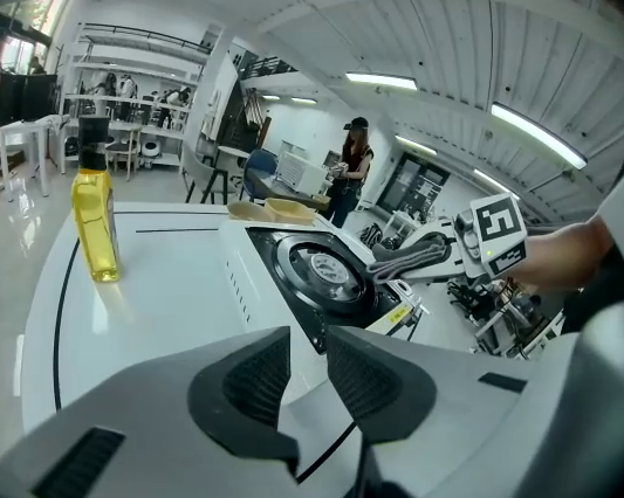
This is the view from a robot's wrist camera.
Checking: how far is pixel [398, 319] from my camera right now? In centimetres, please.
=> About 25.8 cm
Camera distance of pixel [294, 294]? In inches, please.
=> About 8.4 in
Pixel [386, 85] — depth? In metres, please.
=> About 2.314 m
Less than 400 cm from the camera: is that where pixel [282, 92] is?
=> No
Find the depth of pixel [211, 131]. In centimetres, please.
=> About 432.2 cm
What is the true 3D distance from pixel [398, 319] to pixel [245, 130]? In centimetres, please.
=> About 351.1 cm
